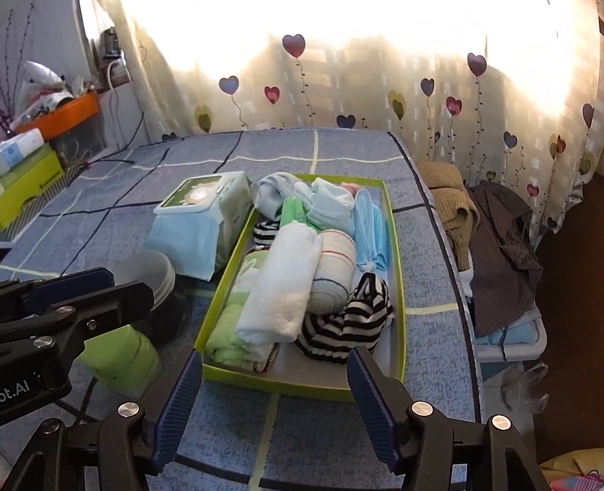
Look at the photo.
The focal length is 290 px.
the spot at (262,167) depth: 47.3 cm
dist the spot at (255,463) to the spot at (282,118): 70.3 cm
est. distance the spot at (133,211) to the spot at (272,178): 24.9 cm
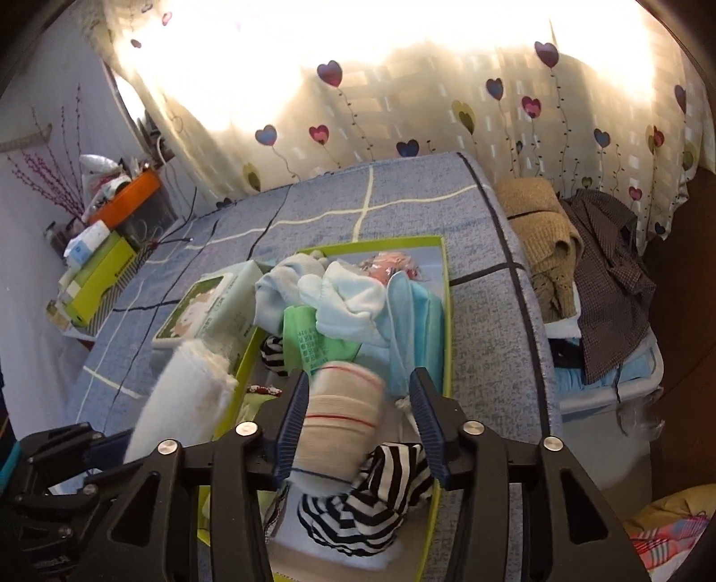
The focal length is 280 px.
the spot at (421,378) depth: 10.5 cm
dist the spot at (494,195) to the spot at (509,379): 23.9 cm
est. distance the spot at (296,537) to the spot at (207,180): 68.9 cm
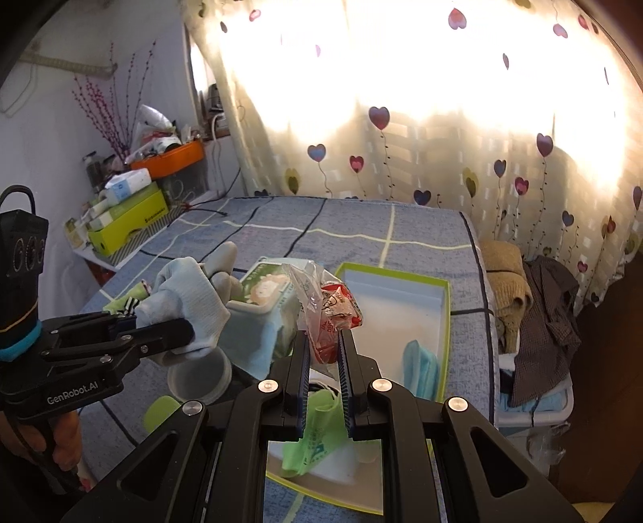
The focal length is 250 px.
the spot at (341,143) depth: 56.4 cm
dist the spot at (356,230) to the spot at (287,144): 32.1 cm
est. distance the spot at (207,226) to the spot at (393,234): 44.8 cm
